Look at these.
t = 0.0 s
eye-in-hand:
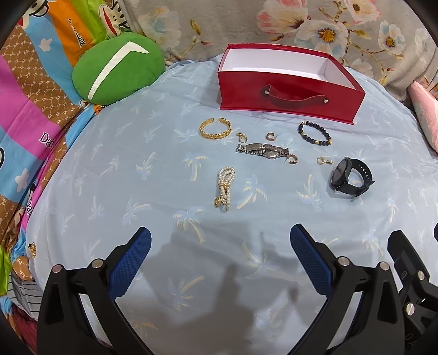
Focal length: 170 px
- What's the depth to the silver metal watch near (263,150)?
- About 265 mm
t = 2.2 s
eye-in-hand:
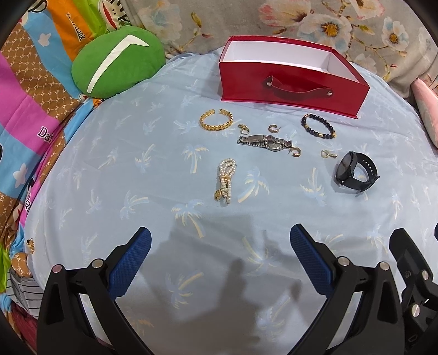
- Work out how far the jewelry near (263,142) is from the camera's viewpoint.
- About 256 mm
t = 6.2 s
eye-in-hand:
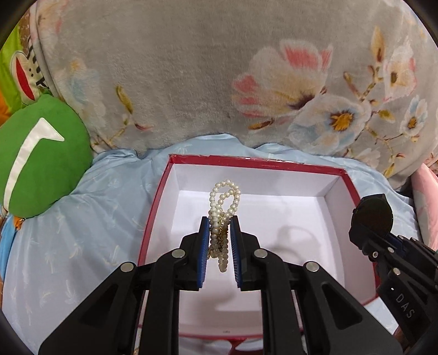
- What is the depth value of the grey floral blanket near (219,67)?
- About 240 mm
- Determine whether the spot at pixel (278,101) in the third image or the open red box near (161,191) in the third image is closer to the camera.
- The open red box near (161,191) in the third image
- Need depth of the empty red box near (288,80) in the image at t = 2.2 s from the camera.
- About 267 mm
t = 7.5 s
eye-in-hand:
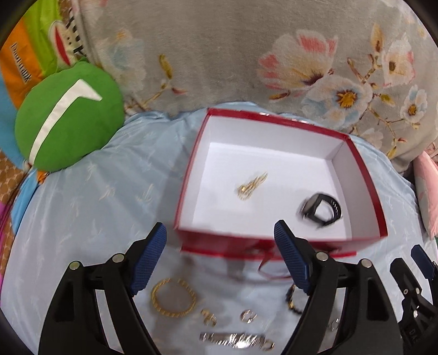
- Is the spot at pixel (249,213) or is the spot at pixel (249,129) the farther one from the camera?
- The spot at pixel (249,129)
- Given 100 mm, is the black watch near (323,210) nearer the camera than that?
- No
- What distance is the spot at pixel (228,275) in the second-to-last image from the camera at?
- About 223 mm
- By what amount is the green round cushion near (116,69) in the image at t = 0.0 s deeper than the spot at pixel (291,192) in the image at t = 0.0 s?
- About 197 mm
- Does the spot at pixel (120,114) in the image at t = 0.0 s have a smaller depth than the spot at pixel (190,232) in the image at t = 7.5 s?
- No
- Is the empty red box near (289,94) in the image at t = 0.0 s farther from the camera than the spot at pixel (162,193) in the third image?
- Yes
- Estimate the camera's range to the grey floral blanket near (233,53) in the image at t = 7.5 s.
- About 298 mm
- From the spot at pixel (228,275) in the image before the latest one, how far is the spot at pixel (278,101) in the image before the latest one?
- About 315 mm
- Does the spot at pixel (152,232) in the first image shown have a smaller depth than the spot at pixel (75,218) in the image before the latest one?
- Yes
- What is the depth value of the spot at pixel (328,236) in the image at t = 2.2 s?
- About 167 mm
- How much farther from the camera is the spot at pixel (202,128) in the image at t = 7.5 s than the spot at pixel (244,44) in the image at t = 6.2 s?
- 83 mm
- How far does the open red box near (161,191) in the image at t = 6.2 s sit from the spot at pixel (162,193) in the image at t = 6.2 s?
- About 5 mm
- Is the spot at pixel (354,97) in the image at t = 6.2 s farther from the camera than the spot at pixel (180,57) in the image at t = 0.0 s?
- No
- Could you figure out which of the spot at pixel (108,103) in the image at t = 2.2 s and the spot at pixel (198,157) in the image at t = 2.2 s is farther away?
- The spot at pixel (108,103) in the image at t = 2.2 s
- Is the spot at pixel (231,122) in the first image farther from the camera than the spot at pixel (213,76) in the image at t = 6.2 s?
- Yes
